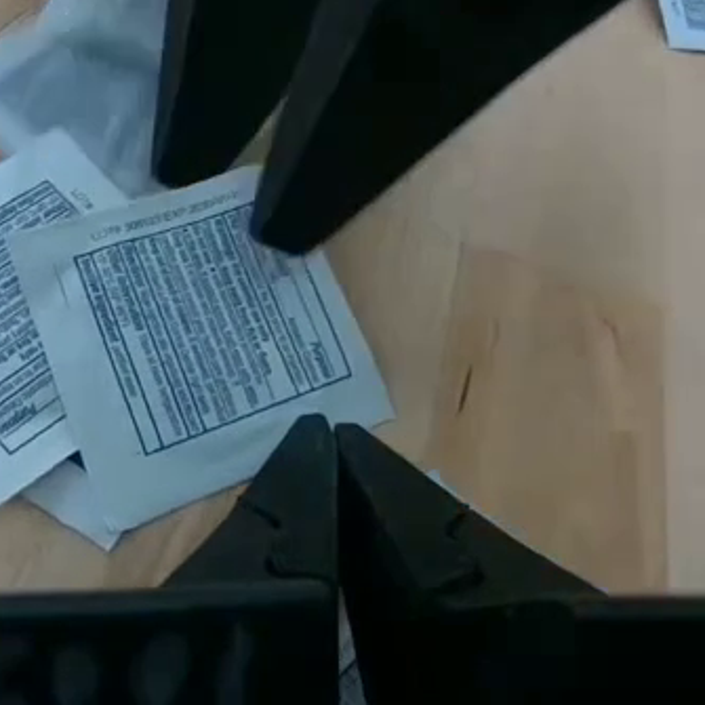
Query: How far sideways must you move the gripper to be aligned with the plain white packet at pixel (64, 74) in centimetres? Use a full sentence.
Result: The left-right offset of the plain white packet at pixel (64, 74) with respect to the end effector is 4.9 cm left.
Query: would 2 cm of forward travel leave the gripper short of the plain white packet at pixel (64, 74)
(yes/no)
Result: Yes
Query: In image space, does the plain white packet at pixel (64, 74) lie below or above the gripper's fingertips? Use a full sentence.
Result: In the shot, the plain white packet at pixel (64, 74) is above the gripper's fingertips.
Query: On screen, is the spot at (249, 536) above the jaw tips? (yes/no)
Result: No.
